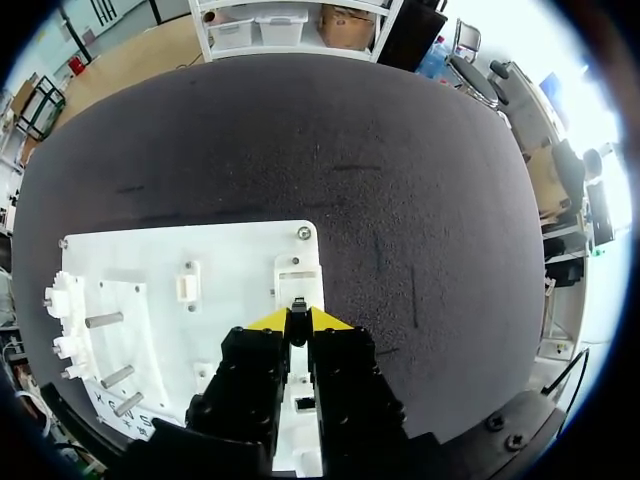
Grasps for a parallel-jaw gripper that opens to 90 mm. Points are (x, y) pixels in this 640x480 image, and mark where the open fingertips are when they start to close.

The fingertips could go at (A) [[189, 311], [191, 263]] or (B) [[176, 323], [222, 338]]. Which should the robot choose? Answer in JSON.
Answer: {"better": "A", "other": "misses"}

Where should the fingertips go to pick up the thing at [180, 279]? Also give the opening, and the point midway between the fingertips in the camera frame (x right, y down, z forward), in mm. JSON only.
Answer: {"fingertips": [[171, 286], [210, 289]], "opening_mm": 32, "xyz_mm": [-84, 39, 131]}

